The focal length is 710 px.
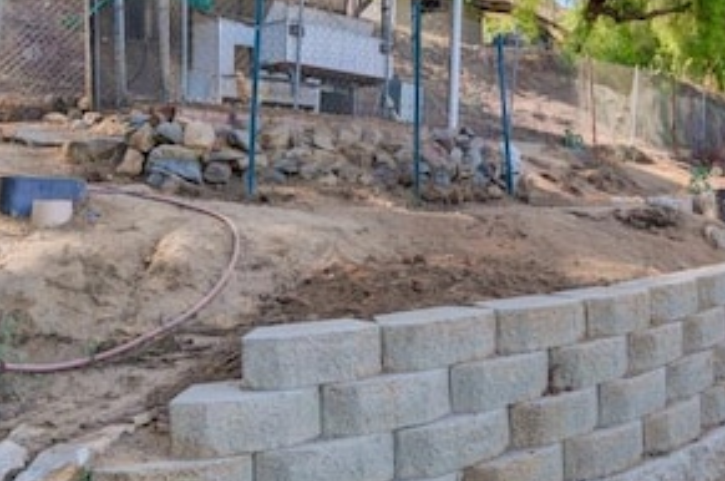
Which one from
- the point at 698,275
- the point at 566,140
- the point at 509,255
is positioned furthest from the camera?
the point at 566,140

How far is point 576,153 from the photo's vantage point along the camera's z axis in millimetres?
10774

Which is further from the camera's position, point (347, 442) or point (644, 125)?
point (644, 125)

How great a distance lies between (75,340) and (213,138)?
2.84 meters

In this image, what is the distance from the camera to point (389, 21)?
9084mm

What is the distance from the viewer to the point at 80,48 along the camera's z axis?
8311mm

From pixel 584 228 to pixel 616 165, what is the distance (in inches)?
247

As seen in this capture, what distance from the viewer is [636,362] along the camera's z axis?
8.97 ft

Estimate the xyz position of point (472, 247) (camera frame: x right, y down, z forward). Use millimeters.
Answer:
(666, 42, 4115)

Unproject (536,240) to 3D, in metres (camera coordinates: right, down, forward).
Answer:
(1.17, 0.00, 4.55)

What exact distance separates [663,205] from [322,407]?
5620 mm

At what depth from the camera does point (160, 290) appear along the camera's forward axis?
315 cm

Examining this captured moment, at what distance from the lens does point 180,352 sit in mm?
2793

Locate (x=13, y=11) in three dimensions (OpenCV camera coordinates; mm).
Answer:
(-3408, -2347, 8089)

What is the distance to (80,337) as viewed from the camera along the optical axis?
2.84m

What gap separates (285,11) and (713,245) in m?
5.77

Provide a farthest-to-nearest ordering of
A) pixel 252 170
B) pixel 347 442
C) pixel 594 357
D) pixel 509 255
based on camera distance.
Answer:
pixel 252 170 > pixel 509 255 > pixel 594 357 > pixel 347 442

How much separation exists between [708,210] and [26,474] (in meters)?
7.97

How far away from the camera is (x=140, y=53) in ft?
24.7

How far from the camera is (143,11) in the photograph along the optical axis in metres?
7.50

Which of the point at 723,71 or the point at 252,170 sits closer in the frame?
the point at 252,170

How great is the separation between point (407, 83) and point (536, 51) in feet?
18.4
